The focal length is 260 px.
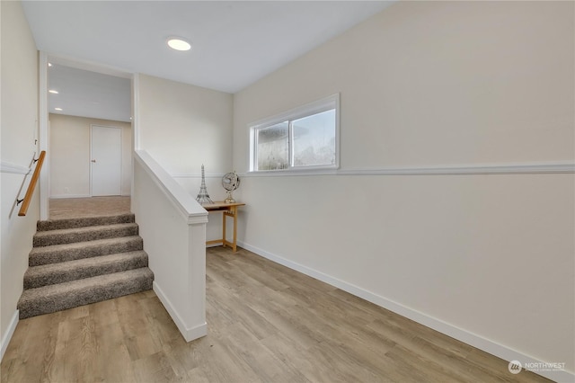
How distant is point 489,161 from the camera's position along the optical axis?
167cm

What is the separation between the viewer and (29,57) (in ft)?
8.17

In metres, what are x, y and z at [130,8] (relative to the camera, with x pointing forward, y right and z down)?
(2.20, -1.34, -1.57)

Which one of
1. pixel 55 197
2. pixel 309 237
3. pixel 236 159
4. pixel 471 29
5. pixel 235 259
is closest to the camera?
pixel 471 29

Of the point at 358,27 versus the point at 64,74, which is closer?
the point at 358,27

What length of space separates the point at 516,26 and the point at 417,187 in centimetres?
113

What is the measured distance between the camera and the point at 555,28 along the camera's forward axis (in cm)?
143

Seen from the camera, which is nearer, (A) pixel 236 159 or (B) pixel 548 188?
(B) pixel 548 188

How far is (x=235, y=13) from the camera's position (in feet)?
7.38

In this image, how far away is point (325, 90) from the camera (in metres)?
2.76

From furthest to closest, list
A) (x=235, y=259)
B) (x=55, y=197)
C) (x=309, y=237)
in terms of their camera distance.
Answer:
(x=55, y=197) → (x=235, y=259) → (x=309, y=237)

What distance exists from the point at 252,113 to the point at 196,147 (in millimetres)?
1053

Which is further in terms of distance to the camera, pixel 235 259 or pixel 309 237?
pixel 235 259

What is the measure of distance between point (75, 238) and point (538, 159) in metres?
4.10

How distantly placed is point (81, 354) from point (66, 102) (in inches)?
220

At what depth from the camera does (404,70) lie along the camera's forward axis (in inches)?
82.1

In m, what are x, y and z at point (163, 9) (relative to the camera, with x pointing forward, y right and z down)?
(2.20, -1.06, -1.56)

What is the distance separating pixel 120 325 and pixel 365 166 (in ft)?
7.87

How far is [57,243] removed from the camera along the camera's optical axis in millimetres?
2760

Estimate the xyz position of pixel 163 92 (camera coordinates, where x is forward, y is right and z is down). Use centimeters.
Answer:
(372, -179, -144)

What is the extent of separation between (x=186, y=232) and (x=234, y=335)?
32.3 inches

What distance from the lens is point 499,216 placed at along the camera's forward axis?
5.35ft

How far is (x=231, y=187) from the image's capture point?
431 centimetres
